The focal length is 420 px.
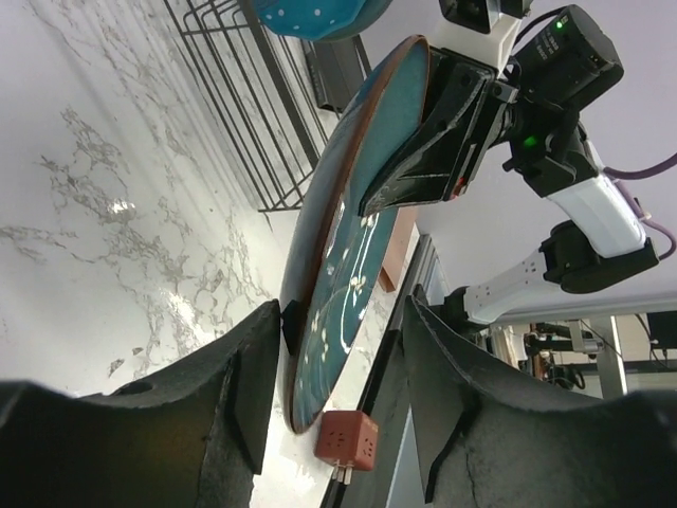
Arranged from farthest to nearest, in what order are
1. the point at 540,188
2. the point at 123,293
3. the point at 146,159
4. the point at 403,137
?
the point at 540,188 → the point at 146,159 → the point at 123,293 → the point at 403,137

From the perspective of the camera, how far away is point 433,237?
110.8cm

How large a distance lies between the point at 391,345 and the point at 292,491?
1.108 feet

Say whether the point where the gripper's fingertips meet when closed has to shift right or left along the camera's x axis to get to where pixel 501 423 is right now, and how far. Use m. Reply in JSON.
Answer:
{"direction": "right", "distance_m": 0.023}

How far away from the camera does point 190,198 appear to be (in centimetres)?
39.7

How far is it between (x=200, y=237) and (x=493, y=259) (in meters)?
0.864

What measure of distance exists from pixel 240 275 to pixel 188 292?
7.2 centimetres

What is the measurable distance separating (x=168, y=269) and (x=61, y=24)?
20.3 cm

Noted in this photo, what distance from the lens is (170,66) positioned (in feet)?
1.321

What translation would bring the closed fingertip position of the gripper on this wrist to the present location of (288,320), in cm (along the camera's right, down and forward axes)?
(-1.8, 0.4, -0.1)

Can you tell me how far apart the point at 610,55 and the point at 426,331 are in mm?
315

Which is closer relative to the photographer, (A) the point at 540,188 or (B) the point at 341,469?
(A) the point at 540,188

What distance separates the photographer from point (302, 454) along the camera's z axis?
47.8 cm

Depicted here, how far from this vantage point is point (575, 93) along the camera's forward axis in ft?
1.077

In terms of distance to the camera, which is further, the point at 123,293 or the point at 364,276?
the point at 123,293

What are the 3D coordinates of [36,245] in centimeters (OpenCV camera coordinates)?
(-20.4, -0.7, 27.2)

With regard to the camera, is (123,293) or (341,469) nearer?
(123,293)

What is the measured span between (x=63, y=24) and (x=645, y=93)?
2.906ft

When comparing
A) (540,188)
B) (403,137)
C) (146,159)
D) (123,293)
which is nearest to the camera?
(403,137)

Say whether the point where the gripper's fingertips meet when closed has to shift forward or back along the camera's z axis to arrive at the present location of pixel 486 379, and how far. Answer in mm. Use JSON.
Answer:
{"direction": "back", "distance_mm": 71}

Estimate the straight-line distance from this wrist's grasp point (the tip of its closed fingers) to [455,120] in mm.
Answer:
187

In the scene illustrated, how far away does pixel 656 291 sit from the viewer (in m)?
0.972

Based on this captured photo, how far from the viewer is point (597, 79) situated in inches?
12.59

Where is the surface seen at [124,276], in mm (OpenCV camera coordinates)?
(-172, 17, 322)

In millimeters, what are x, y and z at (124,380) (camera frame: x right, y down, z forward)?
(-165, 94, 308)

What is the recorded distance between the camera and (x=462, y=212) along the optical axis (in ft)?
3.421

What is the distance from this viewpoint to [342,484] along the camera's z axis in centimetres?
53.7
